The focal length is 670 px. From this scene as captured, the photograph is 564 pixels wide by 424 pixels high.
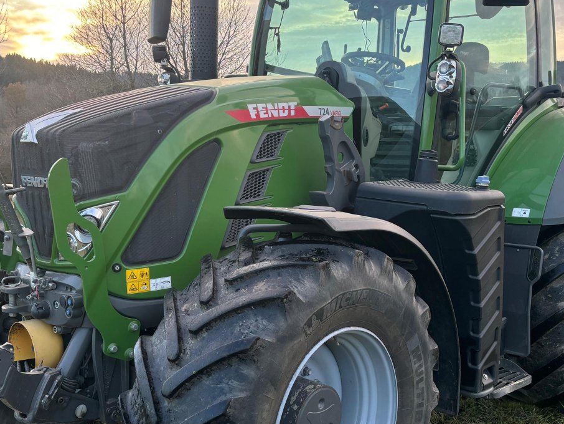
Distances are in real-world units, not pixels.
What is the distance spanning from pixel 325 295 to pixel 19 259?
5.12 feet

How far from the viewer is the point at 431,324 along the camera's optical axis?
286 cm

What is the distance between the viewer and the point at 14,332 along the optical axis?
268cm

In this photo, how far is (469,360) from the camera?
2.91m

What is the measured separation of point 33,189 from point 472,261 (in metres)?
1.89

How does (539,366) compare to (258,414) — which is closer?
(258,414)

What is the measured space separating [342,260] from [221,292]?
16.9 inches

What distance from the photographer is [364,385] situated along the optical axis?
101 inches

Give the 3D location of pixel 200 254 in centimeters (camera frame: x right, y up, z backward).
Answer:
(-32, -17, -265)

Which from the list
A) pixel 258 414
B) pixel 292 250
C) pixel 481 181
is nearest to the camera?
pixel 258 414

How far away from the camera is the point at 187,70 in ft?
17.8

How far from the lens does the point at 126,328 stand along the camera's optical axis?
8.40 ft

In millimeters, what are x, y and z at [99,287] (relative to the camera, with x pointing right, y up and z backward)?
(-675, -281, -2492)

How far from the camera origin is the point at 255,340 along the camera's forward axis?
6.56ft

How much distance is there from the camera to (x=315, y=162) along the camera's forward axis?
3.05 metres

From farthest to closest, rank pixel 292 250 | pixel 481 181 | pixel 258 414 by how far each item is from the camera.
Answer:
1. pixel 481 181
2. pixel 292 250
3. pixel 258 414

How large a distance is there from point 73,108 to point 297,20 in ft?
4.66

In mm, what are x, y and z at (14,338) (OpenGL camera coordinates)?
(-1072, -504, -2686)

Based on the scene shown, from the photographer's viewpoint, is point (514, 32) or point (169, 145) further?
point (514, 32)

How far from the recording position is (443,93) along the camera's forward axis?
3.27 m

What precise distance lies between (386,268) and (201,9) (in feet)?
7.23

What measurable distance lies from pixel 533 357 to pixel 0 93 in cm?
2947

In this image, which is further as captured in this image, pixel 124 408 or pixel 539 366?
pixel 539 366
